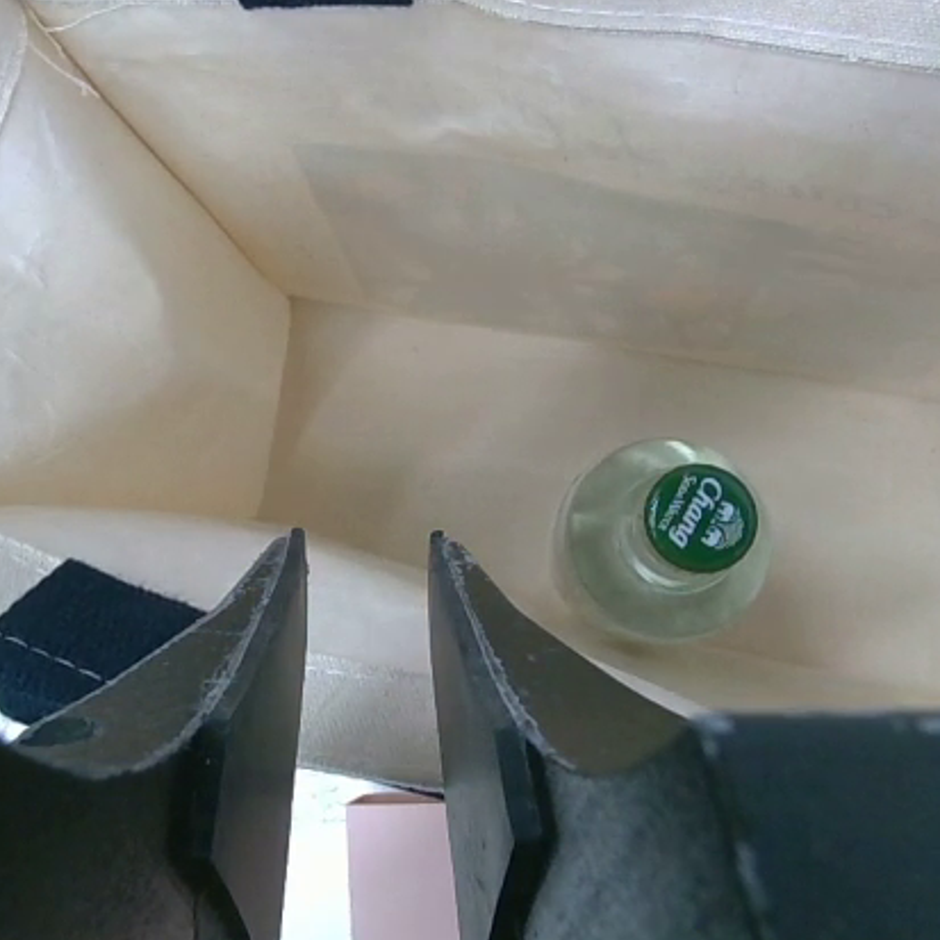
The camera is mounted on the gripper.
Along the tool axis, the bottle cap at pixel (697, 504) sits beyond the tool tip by 4.9 cm.
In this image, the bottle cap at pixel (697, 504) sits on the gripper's right.
